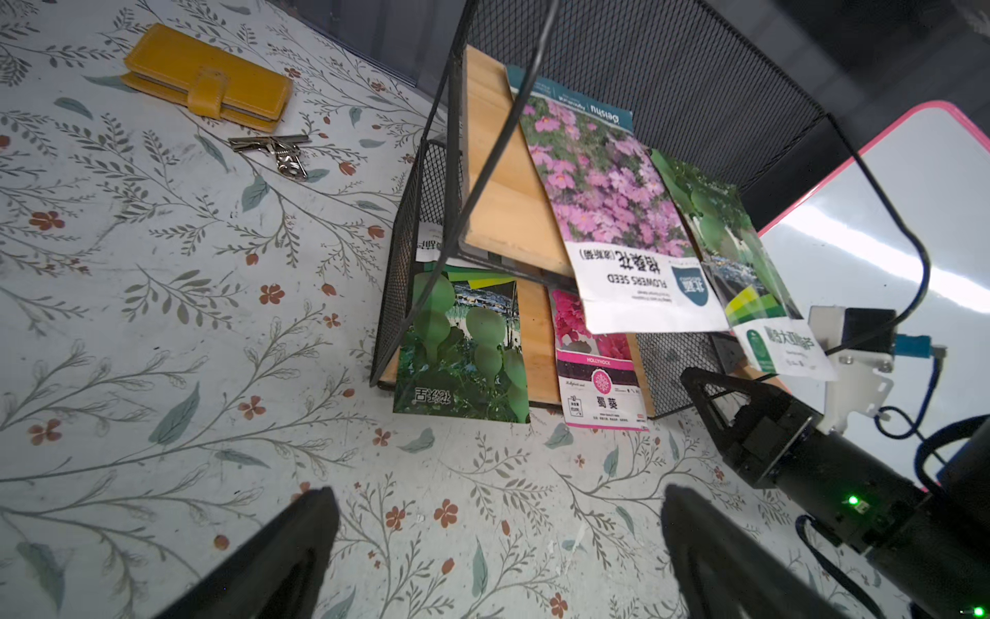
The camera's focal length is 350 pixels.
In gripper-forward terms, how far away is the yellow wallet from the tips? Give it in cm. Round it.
about 28 cm
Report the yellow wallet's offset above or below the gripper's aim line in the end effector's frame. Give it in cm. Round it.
up: 12 cm
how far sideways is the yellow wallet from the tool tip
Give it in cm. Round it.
left: 26 cm
